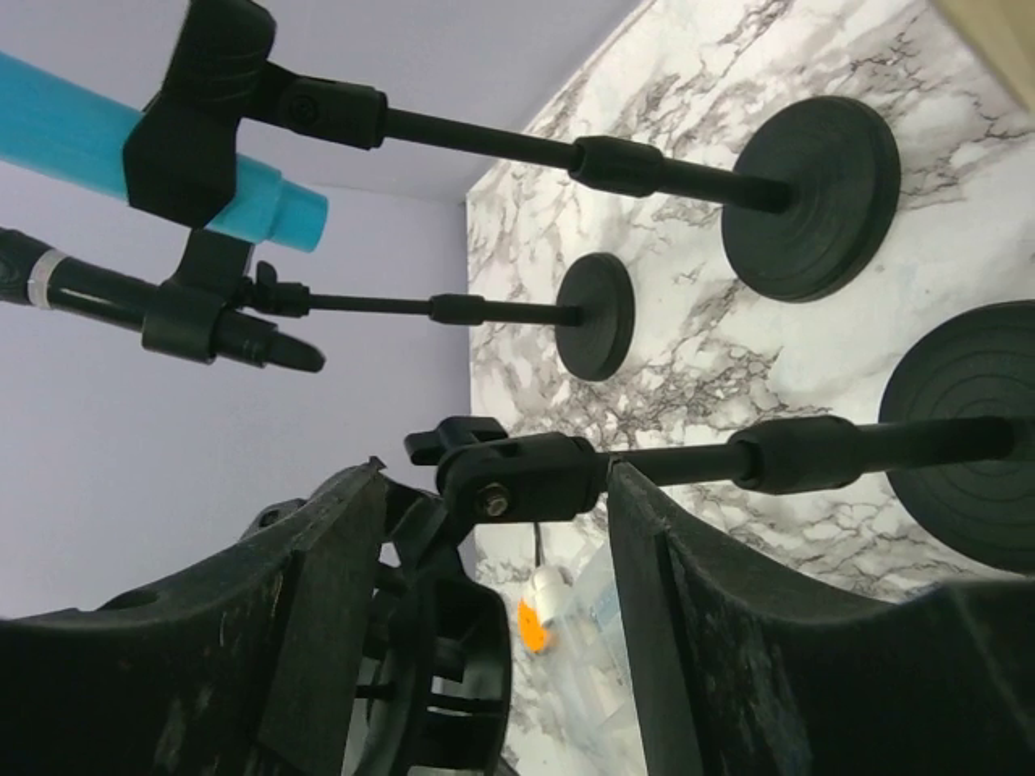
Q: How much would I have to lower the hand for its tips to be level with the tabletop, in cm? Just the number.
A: 23.8
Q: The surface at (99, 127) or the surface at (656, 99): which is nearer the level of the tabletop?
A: surface at (656, 99)
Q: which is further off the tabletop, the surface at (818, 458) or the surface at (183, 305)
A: surface at (183, 305)
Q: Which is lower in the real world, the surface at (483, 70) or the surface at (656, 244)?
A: surface at (656, 244)
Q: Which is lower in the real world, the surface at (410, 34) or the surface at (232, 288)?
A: surface at (410, 34)
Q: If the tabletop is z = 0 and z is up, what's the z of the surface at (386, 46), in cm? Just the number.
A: 16.8
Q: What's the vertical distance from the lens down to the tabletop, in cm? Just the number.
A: 29.7
